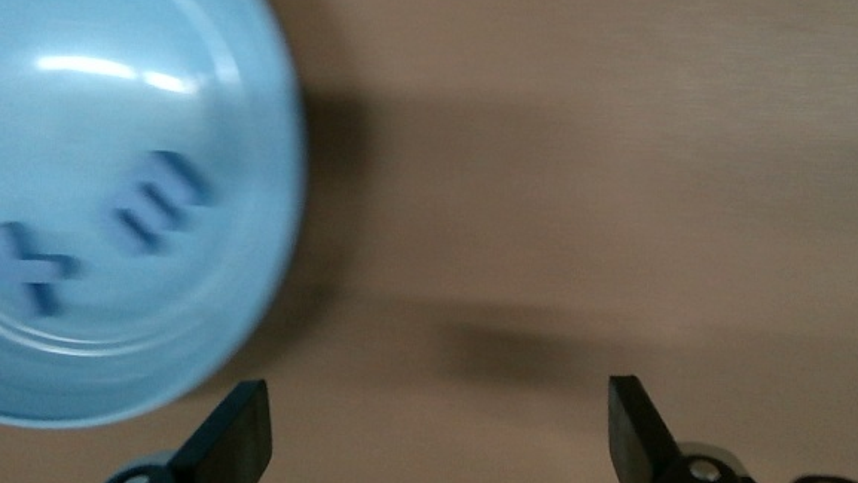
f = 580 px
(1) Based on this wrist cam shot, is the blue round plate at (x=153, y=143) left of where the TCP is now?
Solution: Yes
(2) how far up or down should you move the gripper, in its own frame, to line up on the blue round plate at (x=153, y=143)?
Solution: Up 0.066 m
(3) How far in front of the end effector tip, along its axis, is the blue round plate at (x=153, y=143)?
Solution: About 0.058 m
